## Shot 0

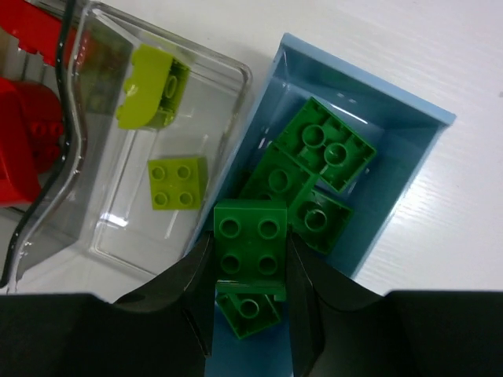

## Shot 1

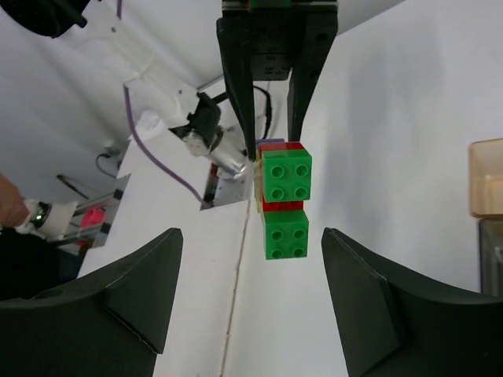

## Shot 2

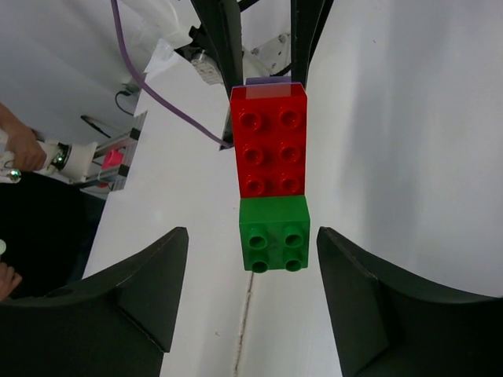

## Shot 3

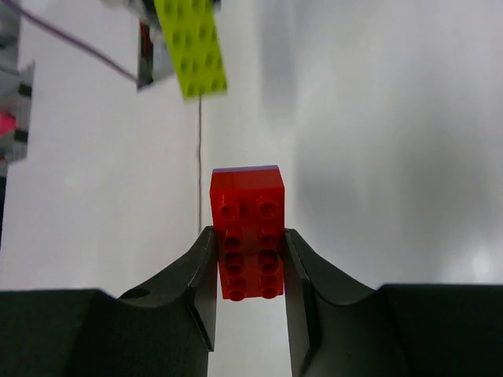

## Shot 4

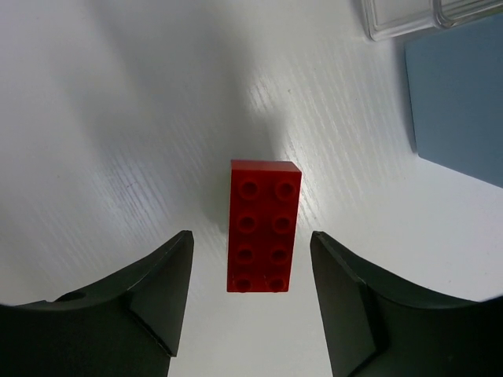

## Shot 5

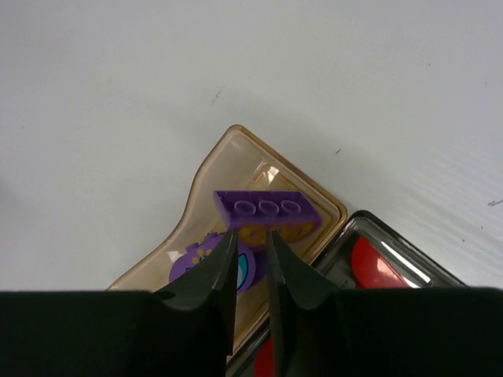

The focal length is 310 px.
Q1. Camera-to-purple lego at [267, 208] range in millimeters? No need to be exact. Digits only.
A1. 158

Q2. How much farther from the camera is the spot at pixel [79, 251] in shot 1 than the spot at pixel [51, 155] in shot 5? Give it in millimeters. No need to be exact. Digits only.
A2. 766

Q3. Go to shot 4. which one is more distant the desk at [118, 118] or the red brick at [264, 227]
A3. desk

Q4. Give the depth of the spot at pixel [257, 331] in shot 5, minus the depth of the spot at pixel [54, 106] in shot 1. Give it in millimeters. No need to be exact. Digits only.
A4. -995

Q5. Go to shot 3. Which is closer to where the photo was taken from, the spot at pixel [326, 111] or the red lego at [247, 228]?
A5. red lego at [247, 228]

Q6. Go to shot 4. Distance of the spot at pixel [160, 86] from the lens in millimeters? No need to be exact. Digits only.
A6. 172

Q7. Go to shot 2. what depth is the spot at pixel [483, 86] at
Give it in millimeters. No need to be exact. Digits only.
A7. 291

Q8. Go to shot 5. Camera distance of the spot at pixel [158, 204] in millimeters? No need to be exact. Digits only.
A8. 254

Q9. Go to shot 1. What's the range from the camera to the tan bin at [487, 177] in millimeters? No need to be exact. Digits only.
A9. 339

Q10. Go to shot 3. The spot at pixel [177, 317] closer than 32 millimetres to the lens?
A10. no

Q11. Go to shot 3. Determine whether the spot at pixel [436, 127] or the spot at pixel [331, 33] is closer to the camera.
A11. spot at pixel [436, 127]

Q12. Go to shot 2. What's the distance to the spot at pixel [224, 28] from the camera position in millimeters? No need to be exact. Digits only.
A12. 156

